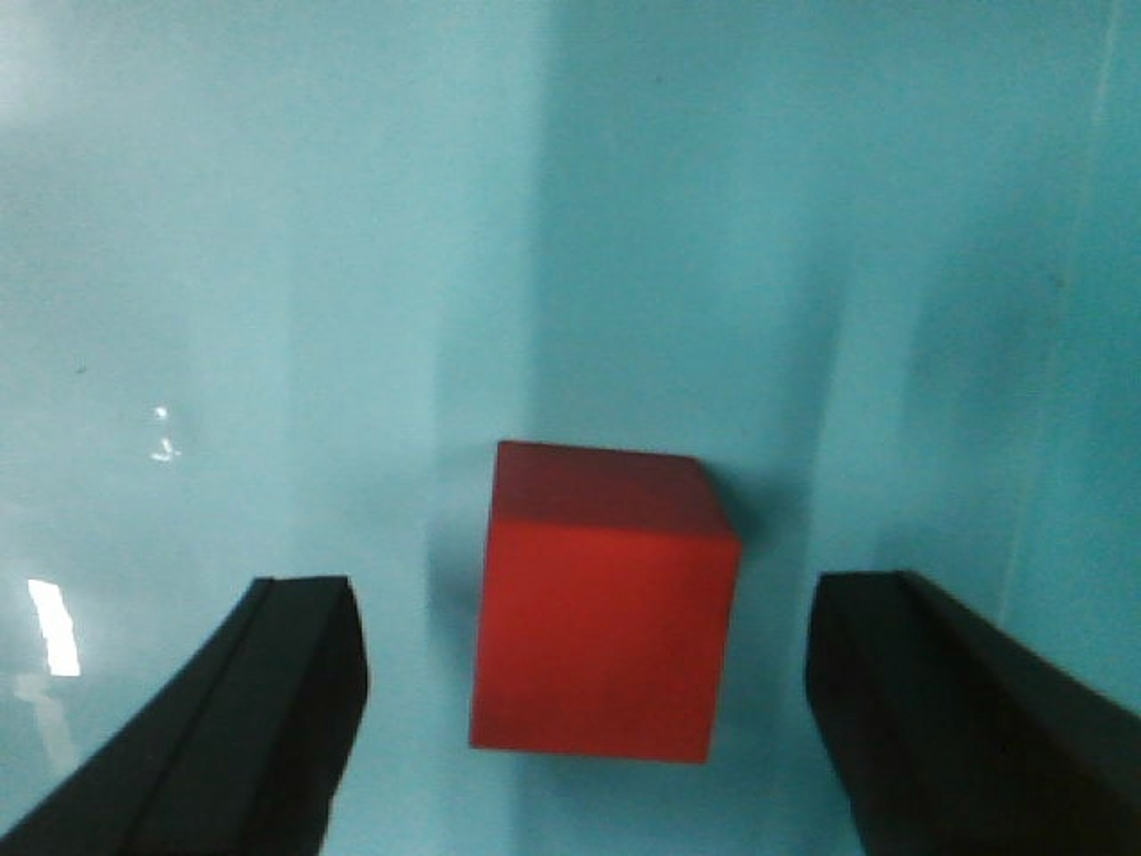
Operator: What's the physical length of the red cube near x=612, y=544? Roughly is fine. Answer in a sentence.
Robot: I'd say 5 cm.
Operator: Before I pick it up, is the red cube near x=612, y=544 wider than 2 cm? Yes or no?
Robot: yes
